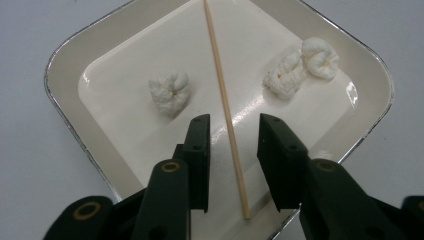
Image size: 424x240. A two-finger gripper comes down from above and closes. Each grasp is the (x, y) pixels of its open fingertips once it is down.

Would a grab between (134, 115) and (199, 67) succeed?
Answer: Yes

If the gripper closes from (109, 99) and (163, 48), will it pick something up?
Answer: No

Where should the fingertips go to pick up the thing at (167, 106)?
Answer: [[159, 73], [192, 124]]

